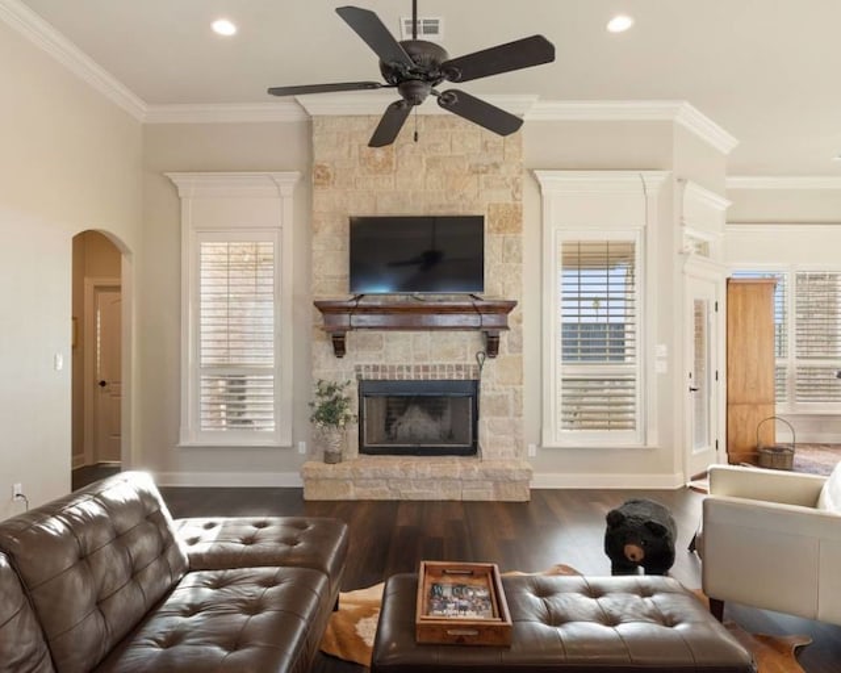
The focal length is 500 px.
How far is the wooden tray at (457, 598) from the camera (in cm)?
176.4
